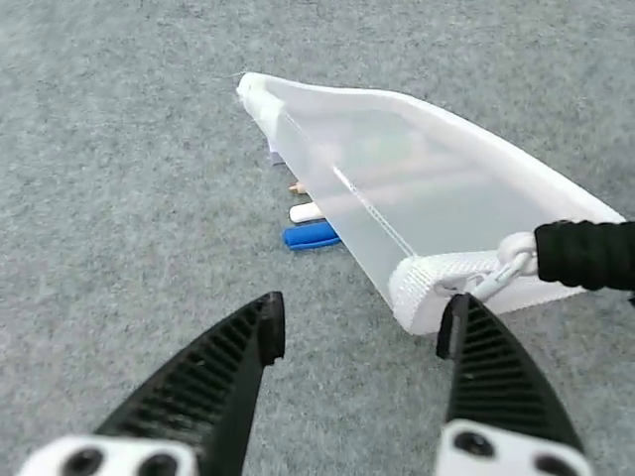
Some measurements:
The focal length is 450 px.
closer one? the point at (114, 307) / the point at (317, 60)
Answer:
the point at (114, 307)
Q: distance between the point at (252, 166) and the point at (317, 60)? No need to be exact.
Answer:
about 114 mm
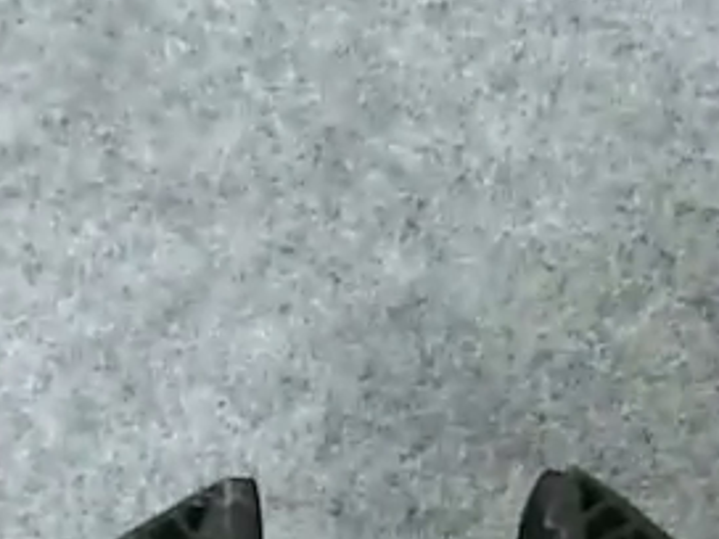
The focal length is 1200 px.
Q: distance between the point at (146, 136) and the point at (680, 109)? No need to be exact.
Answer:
about 70 mm
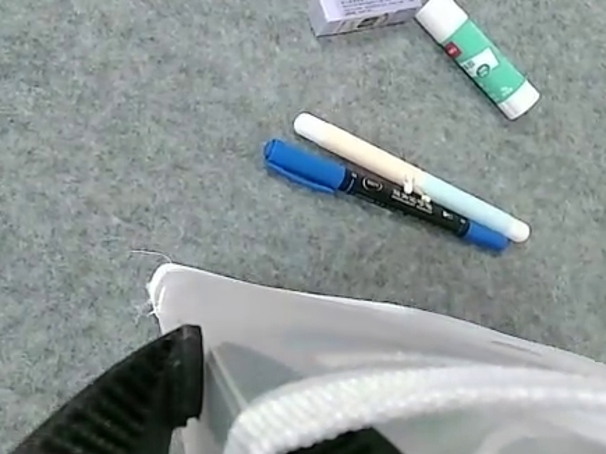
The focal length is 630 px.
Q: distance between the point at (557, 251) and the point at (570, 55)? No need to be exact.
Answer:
about 106 mm
